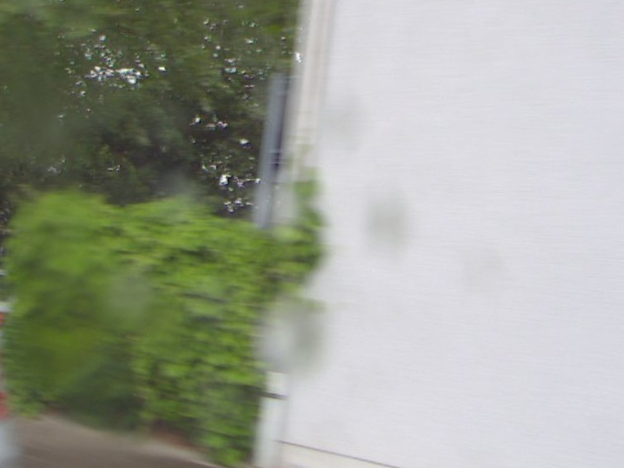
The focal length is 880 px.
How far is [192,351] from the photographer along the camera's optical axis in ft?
24.4

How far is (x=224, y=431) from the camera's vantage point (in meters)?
7.12

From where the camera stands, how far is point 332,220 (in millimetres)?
7227

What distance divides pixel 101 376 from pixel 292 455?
1992mm

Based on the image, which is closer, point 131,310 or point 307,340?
point 307,340

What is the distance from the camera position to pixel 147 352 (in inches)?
299

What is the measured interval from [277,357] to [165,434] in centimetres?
143

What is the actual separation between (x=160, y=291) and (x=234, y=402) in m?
1.19

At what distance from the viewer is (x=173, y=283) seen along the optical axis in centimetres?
750

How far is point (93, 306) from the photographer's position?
7932mm

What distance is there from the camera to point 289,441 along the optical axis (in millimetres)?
7170

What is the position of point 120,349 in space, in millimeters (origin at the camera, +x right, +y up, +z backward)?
(-1748, -1014, -7815)

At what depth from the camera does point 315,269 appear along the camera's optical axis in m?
7.24

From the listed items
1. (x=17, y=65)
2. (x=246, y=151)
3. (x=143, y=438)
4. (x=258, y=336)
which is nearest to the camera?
(x=258, y=336)

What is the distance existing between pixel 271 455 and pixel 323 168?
2312 millimetres

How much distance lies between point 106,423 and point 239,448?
1.39 meters

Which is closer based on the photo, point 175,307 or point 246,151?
point 175,307

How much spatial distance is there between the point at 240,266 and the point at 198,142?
19565 mm

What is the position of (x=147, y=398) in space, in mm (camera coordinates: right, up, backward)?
(-1493, -1430, -7748)

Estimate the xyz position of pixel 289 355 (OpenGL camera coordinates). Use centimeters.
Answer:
(-20, -97, -725)

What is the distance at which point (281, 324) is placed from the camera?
7.13m

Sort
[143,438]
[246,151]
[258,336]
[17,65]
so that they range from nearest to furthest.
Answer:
1. [258,336]
2. [143,438]
3. [17,65]
4. [246,151]
